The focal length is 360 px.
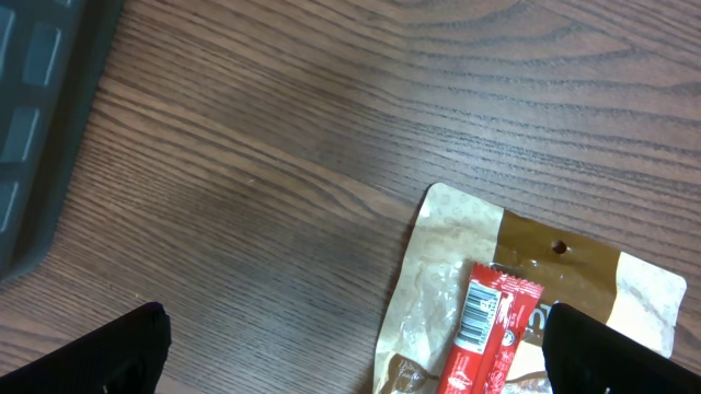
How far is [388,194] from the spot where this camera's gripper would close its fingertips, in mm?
114

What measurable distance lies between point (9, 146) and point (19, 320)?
0.14 metres

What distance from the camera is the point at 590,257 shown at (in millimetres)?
192

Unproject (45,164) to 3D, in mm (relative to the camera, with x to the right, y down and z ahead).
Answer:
(-154, -17, 177)

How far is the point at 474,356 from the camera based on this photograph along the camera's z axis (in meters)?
0.17

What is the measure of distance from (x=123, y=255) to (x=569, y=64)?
0.28 m

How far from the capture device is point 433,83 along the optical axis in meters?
0.19

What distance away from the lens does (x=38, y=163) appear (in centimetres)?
17.1

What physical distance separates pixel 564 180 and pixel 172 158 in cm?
22.2

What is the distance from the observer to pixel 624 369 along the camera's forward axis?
0.210ft

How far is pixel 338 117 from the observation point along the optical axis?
0.20 m

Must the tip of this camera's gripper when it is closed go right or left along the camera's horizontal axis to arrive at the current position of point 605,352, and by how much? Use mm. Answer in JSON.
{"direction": "right", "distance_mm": 50}

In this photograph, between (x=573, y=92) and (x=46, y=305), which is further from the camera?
(x=46, y=305)

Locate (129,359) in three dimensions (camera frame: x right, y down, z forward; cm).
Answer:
(-4.9, 3.6, 7.8)

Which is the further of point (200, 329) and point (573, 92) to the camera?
point (200, 329)

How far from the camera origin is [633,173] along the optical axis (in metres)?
0.19

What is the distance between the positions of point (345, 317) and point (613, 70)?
0.659 ft

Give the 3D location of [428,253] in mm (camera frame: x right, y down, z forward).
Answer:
(41, 30, 192)

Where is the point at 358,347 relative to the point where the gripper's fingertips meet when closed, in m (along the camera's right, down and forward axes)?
(0.005, 0.056, 0.117)

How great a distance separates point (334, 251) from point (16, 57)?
164 millimetres

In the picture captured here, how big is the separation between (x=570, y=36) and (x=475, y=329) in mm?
160

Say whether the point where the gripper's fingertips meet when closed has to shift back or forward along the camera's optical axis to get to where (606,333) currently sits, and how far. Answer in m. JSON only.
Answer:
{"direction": "back", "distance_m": 0.021}

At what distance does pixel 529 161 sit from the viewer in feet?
0.64

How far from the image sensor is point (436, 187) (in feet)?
0.65
